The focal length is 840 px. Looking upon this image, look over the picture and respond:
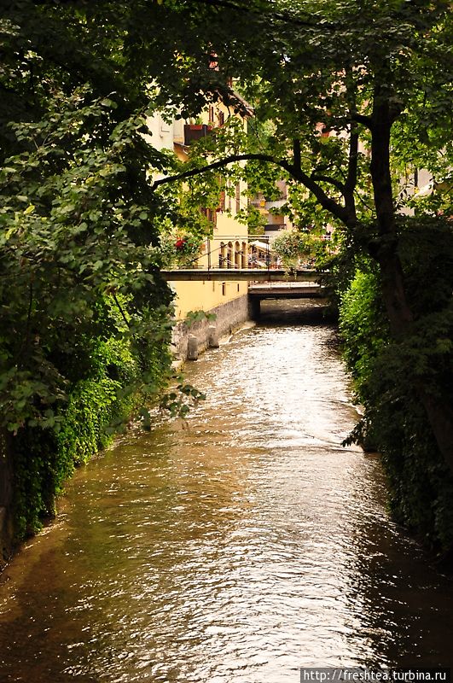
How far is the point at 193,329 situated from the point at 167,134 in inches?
273

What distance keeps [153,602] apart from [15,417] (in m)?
5.10

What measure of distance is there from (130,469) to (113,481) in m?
0.78

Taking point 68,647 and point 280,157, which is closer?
point 68,647

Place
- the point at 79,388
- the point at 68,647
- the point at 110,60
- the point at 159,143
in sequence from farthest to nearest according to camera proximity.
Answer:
the point at 159,143, the point at 79,388, the point at 110,60, the point at 68,647

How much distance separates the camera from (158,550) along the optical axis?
463 inches

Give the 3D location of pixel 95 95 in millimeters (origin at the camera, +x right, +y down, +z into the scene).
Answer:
(-1577, -2974, 10172)

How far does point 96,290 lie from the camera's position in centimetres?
584

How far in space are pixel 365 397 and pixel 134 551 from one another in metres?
3.91

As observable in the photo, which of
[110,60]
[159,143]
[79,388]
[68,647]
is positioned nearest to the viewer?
[68,647]

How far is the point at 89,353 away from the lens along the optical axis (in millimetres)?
13742

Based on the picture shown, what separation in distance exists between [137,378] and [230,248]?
35.3 m

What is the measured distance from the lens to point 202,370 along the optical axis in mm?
27422

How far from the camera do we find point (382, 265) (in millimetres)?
10102

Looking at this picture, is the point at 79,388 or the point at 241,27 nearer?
the point at 241,27

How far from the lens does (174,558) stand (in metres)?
11.4

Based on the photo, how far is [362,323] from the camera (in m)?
18.4

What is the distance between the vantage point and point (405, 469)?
38.6 feet

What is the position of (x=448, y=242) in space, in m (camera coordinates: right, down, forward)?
(2.67, -1.20, 10.14)

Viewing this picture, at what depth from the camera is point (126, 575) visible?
10938mm

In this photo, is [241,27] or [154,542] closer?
[241,27]

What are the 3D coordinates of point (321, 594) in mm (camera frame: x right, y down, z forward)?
(1153, 3080, 10250)

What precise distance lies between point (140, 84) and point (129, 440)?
889 cm
